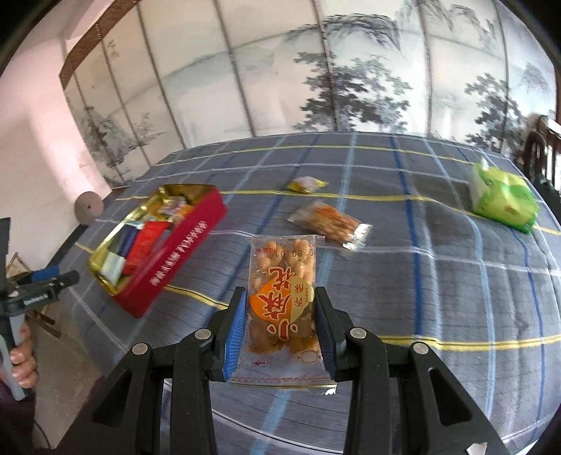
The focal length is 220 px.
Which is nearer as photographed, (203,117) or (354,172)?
(354,172)

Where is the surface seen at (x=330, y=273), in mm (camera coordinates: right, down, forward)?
(55, 40, 229)

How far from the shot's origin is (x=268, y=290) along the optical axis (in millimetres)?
111

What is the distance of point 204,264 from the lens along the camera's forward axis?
10.91 inches

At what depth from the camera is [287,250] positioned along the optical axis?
4.99 inches

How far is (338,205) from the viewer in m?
0.311

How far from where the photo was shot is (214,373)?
0.203 ft

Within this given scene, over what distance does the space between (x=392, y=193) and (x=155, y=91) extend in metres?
1.476

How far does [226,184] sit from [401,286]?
37.5 centimetres

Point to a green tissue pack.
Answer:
(503, 200)

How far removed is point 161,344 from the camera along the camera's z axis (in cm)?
19.5

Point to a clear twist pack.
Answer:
(331, 221)

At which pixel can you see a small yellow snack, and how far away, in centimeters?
(307, 184), 33.4 centimeters

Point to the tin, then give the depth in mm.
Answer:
(175, 252), 272 mm

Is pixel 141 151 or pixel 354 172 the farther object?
pixel 141 151

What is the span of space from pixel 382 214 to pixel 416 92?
0.930 m

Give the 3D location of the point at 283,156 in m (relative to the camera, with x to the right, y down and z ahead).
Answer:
(0.008, -0.191, 0.486)

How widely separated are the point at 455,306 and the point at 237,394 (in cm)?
22.7

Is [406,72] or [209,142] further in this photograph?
[209,142]

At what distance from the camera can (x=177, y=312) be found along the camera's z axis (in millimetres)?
226

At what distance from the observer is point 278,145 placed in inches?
21.80
